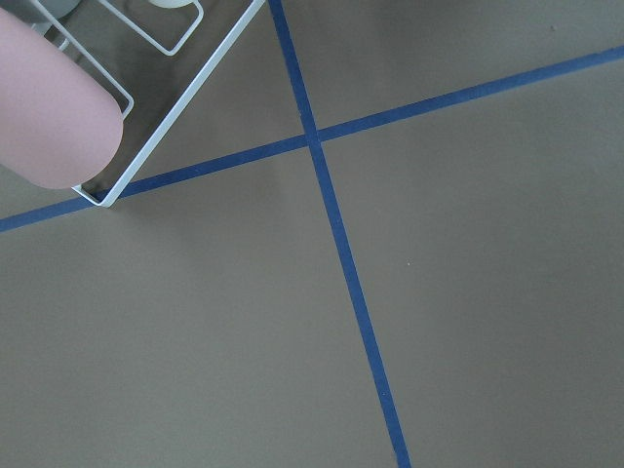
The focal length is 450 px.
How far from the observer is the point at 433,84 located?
14.11 inches

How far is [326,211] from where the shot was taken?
35.8 cm

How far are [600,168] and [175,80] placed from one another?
341mm

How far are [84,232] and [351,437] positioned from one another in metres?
0.266

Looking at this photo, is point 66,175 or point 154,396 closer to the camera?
point 66,175

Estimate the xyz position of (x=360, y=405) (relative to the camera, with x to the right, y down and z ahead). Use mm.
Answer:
(37, 131, 352)

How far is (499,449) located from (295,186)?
25.7 cm

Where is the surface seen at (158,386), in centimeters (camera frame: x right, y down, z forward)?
(-12.1, 11.8, 35.7)

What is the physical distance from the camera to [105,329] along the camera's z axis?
0.360 meters

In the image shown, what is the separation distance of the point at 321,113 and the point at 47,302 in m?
0.266

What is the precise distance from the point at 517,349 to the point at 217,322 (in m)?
0.233

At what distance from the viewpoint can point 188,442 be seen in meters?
0.355

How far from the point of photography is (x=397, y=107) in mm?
359

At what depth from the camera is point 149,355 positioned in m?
0.358

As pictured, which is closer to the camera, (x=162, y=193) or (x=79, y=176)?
(x=79, y=176)

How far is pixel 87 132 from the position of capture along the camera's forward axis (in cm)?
27.7

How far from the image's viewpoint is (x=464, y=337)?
35.2cm

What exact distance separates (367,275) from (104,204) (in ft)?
0.699

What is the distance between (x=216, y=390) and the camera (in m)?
0.356

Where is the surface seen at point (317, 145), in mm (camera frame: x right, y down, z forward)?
(4, -72, 360)

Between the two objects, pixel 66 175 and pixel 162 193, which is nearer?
pixel 66 175
